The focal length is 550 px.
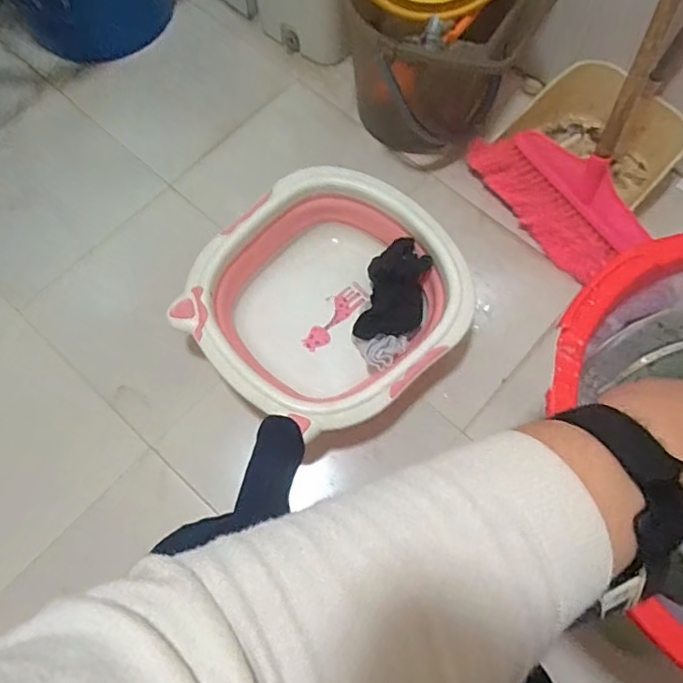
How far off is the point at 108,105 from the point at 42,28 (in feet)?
0.47

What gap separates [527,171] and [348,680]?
0.77 m

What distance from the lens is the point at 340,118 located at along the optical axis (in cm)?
92.8

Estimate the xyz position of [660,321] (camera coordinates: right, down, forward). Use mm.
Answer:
(243, -15, 420)

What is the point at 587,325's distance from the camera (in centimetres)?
41.9

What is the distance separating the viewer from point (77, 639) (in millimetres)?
165

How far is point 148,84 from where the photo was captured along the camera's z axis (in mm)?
927

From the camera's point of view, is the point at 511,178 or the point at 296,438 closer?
the point at 296,438

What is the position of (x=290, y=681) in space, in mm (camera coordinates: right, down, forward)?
(-16, 104, 168)

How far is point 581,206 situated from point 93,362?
2.386 feet

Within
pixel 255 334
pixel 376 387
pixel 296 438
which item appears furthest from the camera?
pixel 255 334

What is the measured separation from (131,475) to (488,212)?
645mm

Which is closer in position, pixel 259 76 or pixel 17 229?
pixel 17 229

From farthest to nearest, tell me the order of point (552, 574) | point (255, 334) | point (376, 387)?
point (255, 334), point (376, 387), point (552, 574)

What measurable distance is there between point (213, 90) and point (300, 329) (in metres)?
0.47

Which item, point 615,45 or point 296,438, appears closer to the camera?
point 296,438

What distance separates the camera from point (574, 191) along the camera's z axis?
0.77m

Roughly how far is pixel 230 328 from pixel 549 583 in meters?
0.61

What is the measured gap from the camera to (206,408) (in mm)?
755

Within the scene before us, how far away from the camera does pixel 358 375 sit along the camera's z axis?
78.1 centimetres

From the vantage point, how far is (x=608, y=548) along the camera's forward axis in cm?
21.4

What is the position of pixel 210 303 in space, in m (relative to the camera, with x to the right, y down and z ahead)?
(-0.171, -0.049, 0.716)

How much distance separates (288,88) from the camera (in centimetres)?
94.3
